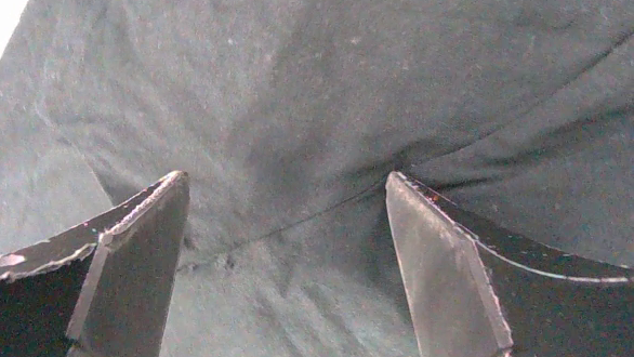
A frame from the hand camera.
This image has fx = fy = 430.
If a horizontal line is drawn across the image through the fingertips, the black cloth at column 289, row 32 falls above it.
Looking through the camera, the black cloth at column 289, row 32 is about 6.1 inches away.
